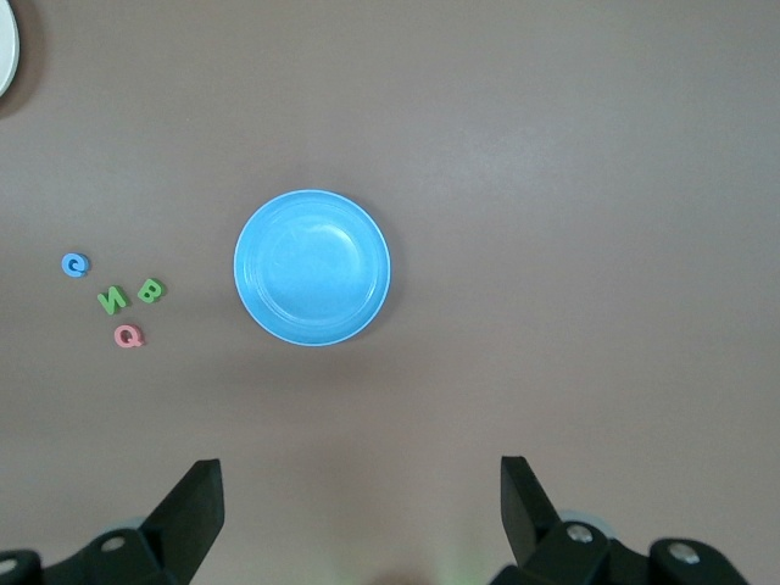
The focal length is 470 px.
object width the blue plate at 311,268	19.8 cm
